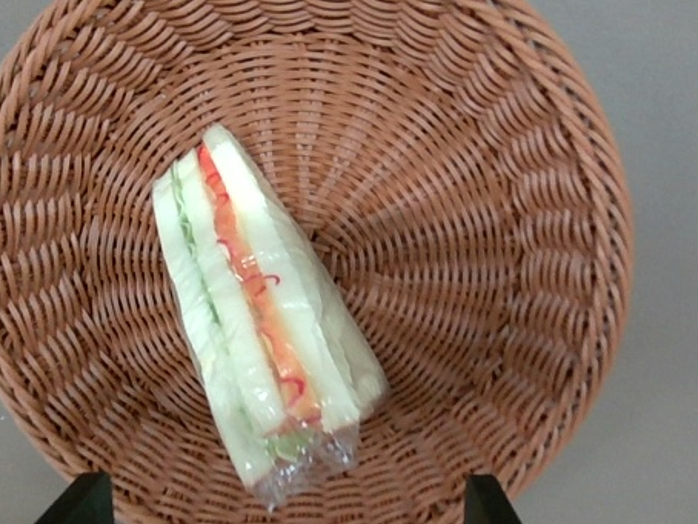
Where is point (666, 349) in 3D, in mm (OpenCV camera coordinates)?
(172, 48, 323)

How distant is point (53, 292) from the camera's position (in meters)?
0.29

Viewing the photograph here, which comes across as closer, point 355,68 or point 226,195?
point 226,195

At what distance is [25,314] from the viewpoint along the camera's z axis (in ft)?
0.90

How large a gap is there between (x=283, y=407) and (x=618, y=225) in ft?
0.52

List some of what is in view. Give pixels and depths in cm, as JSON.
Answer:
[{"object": "sandwich", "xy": [265, 323], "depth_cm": 21.1}]

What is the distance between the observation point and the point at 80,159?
0.28 m

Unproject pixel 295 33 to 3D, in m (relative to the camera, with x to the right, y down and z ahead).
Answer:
(-0.025, -0.105, 0.279)

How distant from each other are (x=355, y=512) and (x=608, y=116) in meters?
0.23

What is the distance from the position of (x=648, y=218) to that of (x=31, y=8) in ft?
1.05

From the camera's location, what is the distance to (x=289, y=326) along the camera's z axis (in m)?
0.21

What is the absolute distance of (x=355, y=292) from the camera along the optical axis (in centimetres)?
30.3

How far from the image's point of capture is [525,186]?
0.923 feet

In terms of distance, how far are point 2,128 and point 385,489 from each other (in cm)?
24.4

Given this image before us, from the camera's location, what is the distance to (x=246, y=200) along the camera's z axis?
0.24 meters

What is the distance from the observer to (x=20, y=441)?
13.12 inches

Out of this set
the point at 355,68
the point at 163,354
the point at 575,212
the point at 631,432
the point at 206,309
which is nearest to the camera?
the point at 206,309

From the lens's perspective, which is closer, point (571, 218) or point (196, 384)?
point (571, 218)
